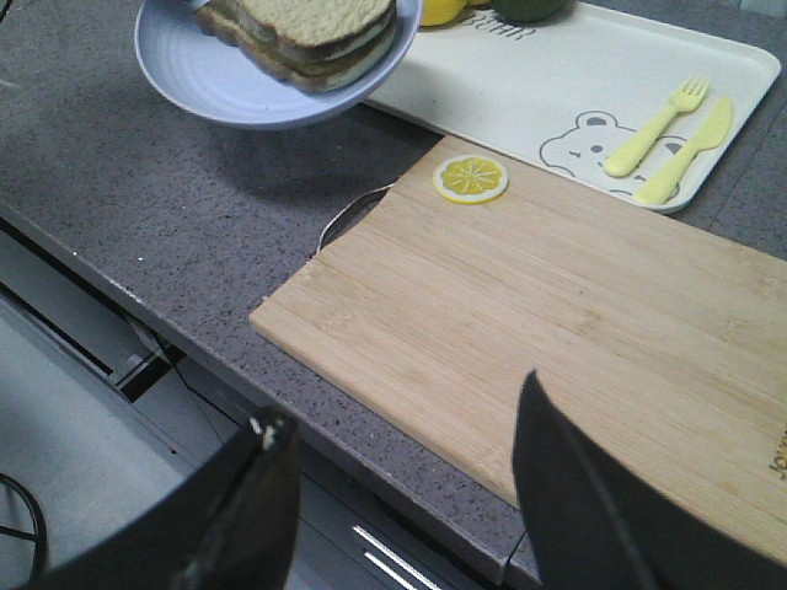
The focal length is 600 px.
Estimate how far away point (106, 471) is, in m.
1.238
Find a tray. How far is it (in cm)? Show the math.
Pixel: (556, 92)
Endpoints: (436, 29), (732, 139)
Size in the image = √((732 − 436)² + (139 − 29)²) = 316 px
Real size ≈ 32.0 cm
Distance = focal length × real size ÷ size in the image = 600 × 32.0 ÷ 316 = 60.8 cm
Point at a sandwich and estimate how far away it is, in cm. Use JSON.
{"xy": [317, 46], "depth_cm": 43.9}
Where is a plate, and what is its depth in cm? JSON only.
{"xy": [203, 74], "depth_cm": 49.4}
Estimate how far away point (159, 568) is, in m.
0.065
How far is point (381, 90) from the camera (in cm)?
59.3
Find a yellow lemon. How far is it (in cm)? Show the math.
Pixel: (465, 178)
Endpoints: (433, 179), (508, 179)
Size in the image = 508 − 433 = 75 px
Real size ≈ 5.8 cm
Distance = focal length × real size ÷ size in the image = 600 × 5.8 ÷ 75 = 46.4 cm
